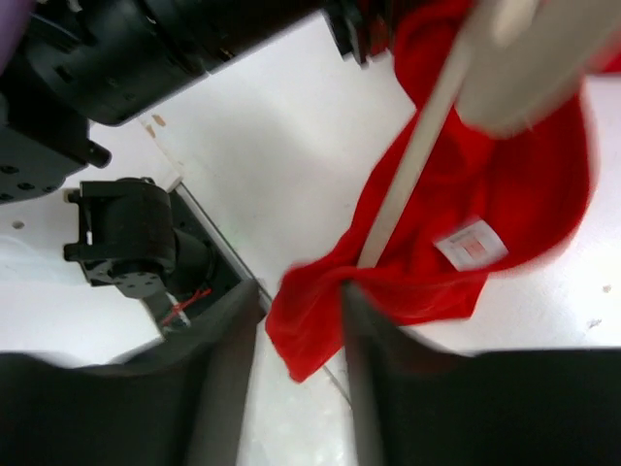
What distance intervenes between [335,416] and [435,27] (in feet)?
0.993

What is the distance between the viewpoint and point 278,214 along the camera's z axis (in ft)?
1.336

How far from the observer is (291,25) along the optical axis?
0.150 meters

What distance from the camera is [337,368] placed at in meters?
0.342

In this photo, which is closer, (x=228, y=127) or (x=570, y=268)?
(x=570, y=268)

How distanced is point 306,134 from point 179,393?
15.22 inches

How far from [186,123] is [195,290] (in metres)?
0.226

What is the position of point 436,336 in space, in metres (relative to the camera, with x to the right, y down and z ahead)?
(0.104, 0.085, 0.322)

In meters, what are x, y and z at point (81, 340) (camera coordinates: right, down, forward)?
(-0.273, 0.124, 0.450)

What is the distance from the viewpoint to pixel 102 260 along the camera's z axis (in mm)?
277

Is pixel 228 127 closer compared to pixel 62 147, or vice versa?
pixel 62 147

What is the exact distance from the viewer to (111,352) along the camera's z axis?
0.430 m

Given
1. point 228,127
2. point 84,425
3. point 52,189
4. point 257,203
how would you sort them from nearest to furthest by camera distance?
1. point 84,425
2. point 52,189
3. point 257,203
4. point 228,127

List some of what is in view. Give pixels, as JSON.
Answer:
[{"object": "hanger", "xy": [412, 175]}, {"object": "t-shirt", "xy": [506, 195]}]

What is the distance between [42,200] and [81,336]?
245 millimetres

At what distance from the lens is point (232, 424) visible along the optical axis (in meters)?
0.101

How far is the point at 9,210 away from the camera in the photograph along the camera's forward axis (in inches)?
10.15

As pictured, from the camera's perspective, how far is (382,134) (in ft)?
1.282
